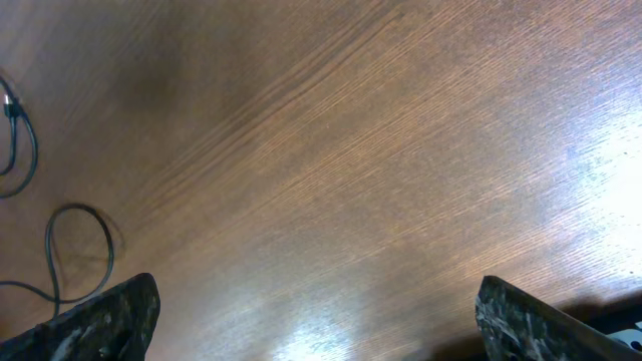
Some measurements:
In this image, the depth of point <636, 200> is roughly 26.1 cm.
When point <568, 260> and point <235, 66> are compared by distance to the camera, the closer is point <568, 260>.
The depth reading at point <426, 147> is 30.4 cm.
